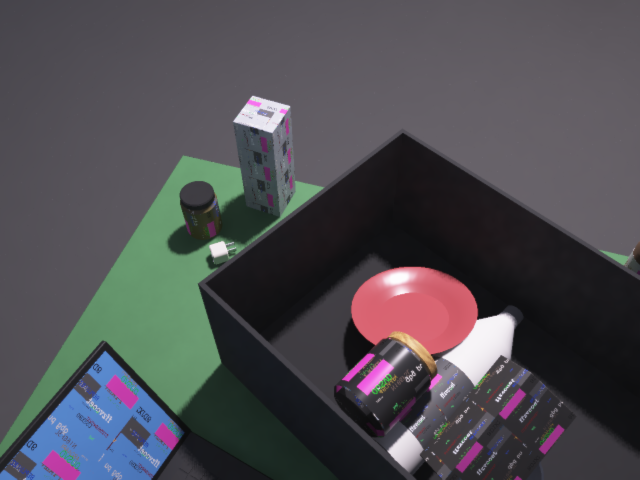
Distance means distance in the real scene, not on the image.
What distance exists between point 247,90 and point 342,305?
1475 mm

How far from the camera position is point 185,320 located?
1.011 meters

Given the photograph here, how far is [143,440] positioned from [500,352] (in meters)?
0.502

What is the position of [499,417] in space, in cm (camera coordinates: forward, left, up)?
(69.6, -20.0, -19.8)

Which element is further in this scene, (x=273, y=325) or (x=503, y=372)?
(x=273, y=325)

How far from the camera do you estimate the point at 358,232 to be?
1046 mm

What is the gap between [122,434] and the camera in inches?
31.44

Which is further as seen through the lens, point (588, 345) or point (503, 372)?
point (588, 345)

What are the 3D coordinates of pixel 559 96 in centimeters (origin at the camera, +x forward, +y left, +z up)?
(226.5, -86.9, 52.1)

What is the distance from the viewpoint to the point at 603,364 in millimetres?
932

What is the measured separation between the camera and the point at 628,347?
0.872m

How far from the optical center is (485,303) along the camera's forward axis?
1.021 m

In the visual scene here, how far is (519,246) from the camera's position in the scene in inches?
35.97

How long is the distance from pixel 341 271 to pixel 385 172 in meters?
0.189

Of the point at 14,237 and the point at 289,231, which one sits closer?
the point at 289,231

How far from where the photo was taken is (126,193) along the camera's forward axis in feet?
6.558

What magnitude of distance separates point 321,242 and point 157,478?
0.407 meters
